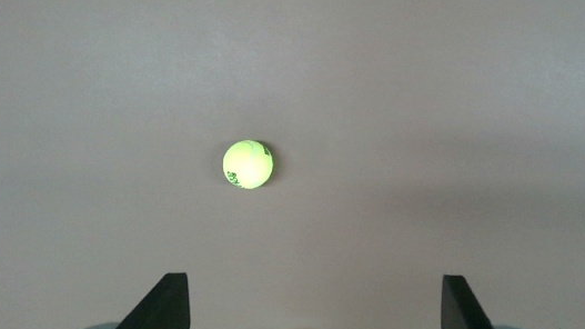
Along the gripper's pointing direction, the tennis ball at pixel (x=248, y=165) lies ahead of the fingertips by 42 centimeters.
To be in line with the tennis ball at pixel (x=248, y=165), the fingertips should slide 12 centimeters to the left.
